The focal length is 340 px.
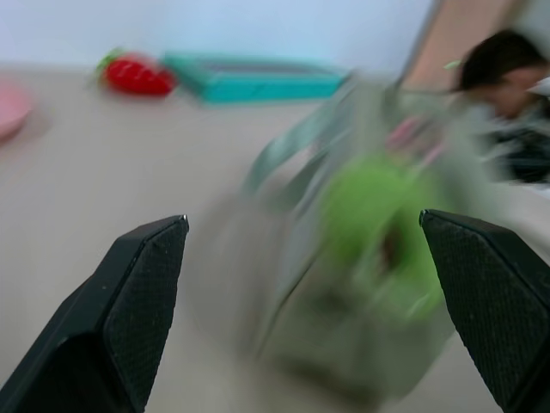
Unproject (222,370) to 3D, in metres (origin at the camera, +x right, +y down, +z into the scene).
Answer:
(-0.031, 0.089, 0.184)

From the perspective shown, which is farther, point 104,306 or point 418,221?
point 418,221

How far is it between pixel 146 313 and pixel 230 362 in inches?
5.29

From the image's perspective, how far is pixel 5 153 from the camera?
1.037 feet

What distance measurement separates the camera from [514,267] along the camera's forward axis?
65mm

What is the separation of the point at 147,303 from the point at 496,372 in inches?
2.87

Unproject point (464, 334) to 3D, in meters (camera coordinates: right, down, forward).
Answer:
(0.044, 0.030, 0.079)

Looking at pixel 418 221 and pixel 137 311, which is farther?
pixel 418 221

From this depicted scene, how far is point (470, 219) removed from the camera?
0.087 meters

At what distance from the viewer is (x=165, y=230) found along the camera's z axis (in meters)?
0.086

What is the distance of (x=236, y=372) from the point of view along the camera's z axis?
0.604 feet

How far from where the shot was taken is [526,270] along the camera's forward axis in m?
0.064

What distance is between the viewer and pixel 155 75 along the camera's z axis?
1.671 ft

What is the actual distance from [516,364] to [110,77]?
0.570m

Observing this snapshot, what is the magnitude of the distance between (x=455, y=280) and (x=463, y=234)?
0.012 metres

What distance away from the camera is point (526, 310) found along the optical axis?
6.0 centimetres

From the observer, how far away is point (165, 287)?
8.3cm

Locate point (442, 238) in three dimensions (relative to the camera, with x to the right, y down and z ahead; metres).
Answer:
(0.044, 0.009, 0.092)

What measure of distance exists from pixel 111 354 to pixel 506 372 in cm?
7.3
